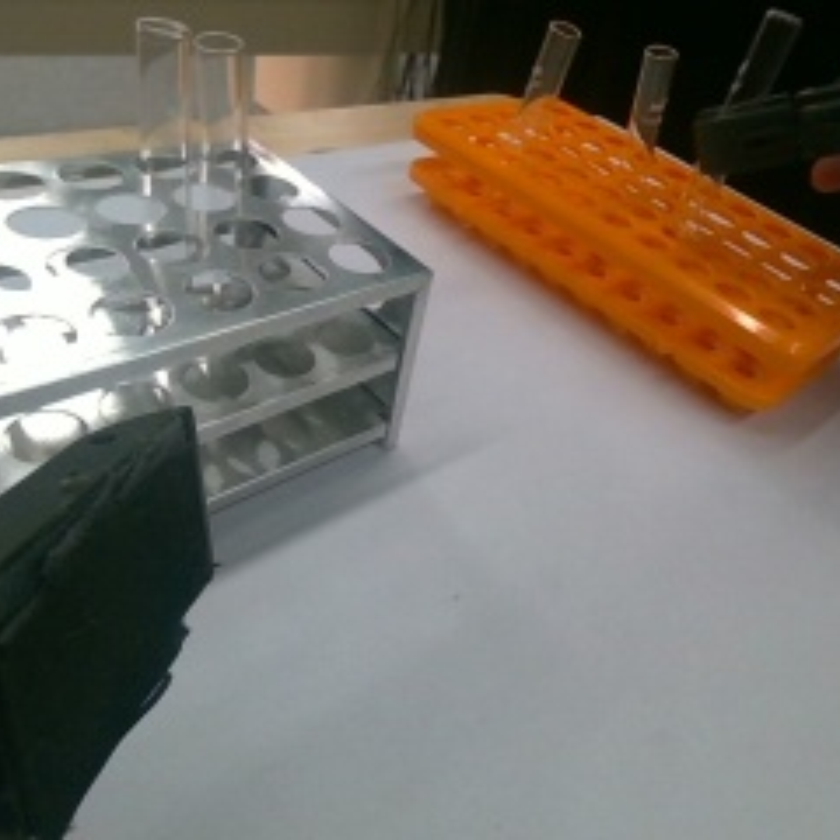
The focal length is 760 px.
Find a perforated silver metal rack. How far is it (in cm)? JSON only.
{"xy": [8, 306], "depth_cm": 17.7}
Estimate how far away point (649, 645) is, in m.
0.238
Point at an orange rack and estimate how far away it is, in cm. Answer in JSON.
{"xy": [708, 278], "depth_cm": 33.8}
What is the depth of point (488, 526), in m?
0.261
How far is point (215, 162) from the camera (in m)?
0.252
